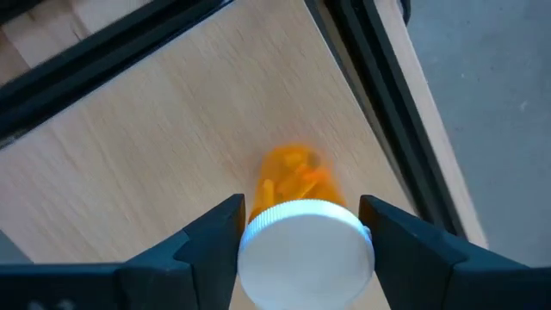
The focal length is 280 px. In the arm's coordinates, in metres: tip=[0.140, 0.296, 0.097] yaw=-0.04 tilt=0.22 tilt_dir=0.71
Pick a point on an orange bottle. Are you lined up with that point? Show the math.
Orange bottle: at (294, 176)
Going straight down, the gripper lands at: (303, 206)
Offset right in the image ≈ 0.005 m (measured parallel to the ground, though from here the point appears left of the landing spot)
Offset up in the image ≈ 0.002 m
Image right, in the arm's axes = (cos(yaw), sin(yaw)) = (cos(-0.04), sin(-0.04)) = (0.999, -0.040)
Image up, in the arm's axes = (-sin(yaw), cos(yaw)) = (0.040, 0.999)
Move = offset right · image right + offset up · image up = 0.005 · (0.999, -0.040) + 0.002 · (0.040, 0.999) = (0.005, 0.002) m
Goal = tip + move = (0.140, 0.296) + (0.005, 0.002) = (0.145, 0.298) m
Length of the move = √(0.005² + 0.002²) = 0.005 m
Lined up (within 0.02 m)? 0.005 < 0.02, so yes
